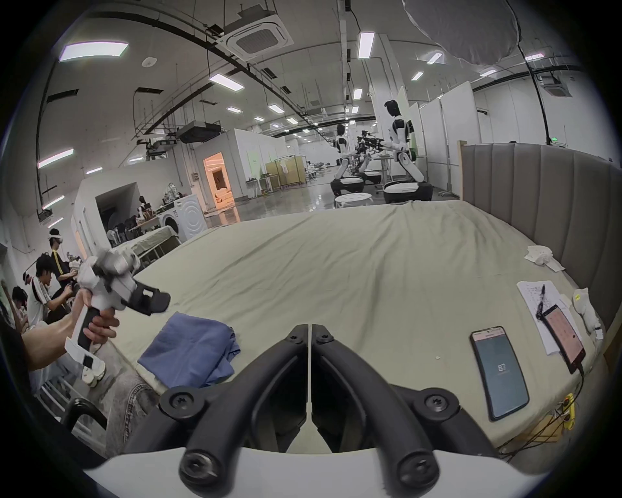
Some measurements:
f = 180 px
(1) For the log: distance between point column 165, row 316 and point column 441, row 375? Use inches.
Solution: Roughly 26.0 inches.
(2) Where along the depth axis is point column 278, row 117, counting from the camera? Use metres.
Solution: Roughly 6.571 metres.
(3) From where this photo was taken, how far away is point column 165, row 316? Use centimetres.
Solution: Roughly 40.8 centimetres.
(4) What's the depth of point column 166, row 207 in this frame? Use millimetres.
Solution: Roughly 2264 millimetres.
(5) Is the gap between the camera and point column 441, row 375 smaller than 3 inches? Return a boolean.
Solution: False
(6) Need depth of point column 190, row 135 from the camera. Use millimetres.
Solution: Roughly 4917 millimetres.
